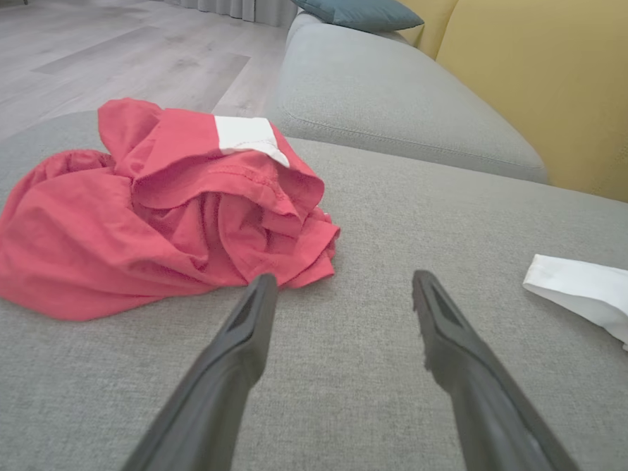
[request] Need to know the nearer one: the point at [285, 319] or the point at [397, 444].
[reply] The point at [397, 444].
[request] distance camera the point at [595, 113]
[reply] 0.598 metres.
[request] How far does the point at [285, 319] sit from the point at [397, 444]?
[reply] 0.086 metres.
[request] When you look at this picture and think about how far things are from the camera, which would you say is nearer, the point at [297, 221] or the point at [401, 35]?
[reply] The point at [297, 221].
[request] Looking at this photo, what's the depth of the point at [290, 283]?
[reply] 0.203 metres.
